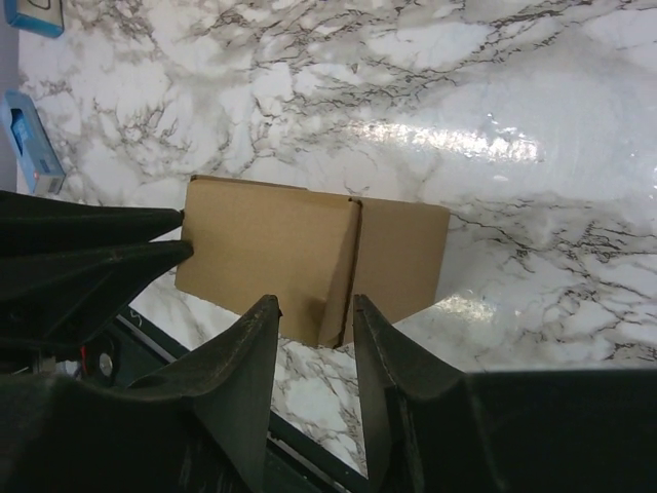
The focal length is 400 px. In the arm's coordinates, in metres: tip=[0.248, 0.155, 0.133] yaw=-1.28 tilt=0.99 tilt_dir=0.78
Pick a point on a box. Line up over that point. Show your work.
Box: pixel (311, 249)
Spot straight below the gripper: (333, 297)
Offset right in the picture ≈ -0.010 m
Offset up in the picture ≈ 0.020 m
Picture right, in the arm's axes = (cos(yaw), sin(yaw)) = (cos(-1.28), sin(-1.28)) = (0.287, -0.958)
Picture up, in the arm's axes = (-sin(yaw), cos(yaw)) = (0.958, 0.287)
Move = offset right * picture right + offset up * picture up = -0.010 * (0.287, -0.958) + 0.020 * (0.958, 0.287) = (0.016, 0.015) m
Target = tip + move = (0.248, 0.155) + (0.016, 0.015) = (0.264, 0.170) m
Length of the move = sqrt(0.016^2 + 0.015^2) = 0.022 m
Already lined up (within 0.02 m)? 0.022 >= 0.02, so no
